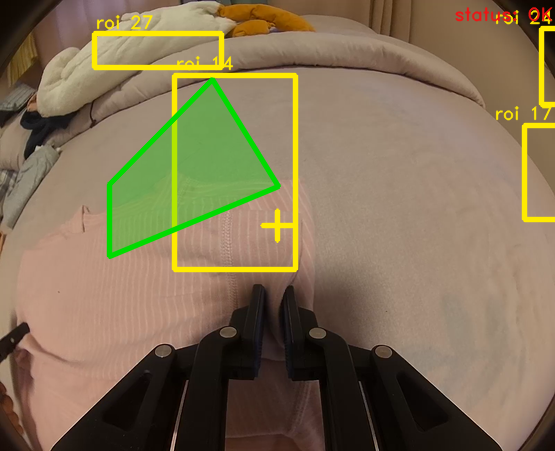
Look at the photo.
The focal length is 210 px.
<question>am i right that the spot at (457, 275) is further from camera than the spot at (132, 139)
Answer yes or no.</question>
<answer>no</answer>
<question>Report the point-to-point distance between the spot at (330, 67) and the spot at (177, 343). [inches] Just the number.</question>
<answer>16.7</answer>
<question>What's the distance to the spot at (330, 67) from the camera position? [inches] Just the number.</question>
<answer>11.0</answer>
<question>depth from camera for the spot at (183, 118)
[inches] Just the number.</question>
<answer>8.0</answer>
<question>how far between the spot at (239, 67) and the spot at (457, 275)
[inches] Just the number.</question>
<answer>15.3</answer>
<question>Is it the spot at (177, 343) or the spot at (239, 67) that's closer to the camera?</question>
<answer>spot at (177, 343)</answer>
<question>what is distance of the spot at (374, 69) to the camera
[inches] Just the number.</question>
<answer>11.0</answer>
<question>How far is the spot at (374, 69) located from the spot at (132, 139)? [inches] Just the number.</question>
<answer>16.5</answer>
